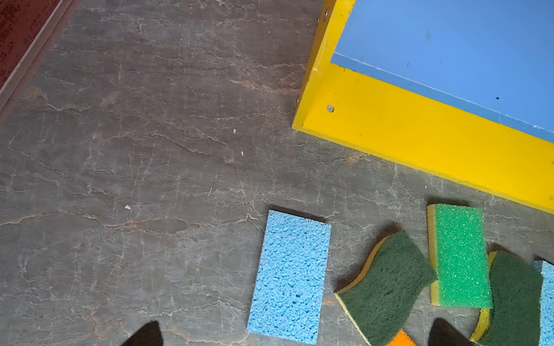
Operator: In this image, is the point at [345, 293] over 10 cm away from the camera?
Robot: Yes
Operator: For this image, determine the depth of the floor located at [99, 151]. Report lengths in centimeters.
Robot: Approximately 32.4 cm
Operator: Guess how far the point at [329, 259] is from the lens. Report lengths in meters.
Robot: Approximately 0.318 m
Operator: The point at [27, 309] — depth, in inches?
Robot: Approximately 10.9 in
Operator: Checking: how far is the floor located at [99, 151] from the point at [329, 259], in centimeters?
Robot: Approximately 28.7 cm
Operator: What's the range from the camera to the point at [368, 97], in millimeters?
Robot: Approximately 367 mm
